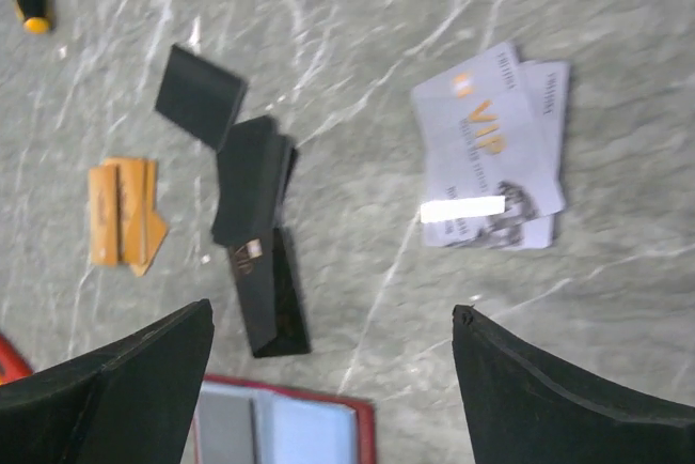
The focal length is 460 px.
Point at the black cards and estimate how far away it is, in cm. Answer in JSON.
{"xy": [254, 182], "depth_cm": 31.3}
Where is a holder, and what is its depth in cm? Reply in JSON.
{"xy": [281, 444], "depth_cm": 31.1}
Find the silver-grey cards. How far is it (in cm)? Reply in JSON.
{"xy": [494, 144], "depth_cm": 22.7}
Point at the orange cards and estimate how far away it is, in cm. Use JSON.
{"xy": [123, 209], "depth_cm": 38.8}
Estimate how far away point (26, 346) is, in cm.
50.4
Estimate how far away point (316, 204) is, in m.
0.293
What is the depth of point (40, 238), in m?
0.472
